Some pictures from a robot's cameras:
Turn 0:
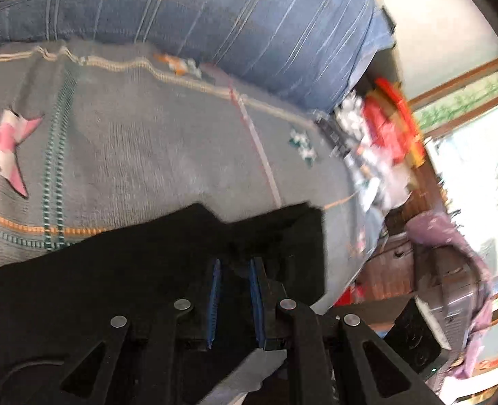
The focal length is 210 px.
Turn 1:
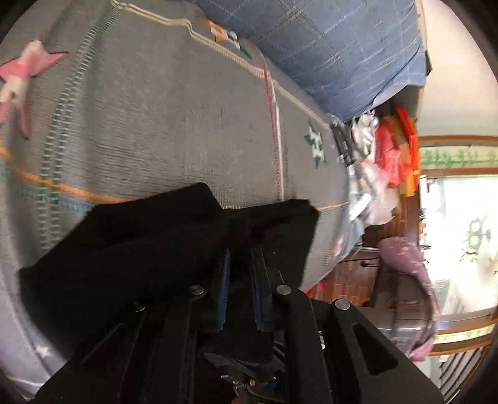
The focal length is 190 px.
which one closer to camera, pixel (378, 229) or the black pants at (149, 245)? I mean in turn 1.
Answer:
The black pants at (149, 245).
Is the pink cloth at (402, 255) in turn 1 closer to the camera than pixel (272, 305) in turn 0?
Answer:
No.
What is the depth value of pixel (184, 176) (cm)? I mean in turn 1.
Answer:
Approx. 15 cm.
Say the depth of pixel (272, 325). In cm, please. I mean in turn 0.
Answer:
Approx. 7 cm.
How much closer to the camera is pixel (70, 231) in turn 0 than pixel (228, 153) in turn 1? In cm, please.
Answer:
7 cm.
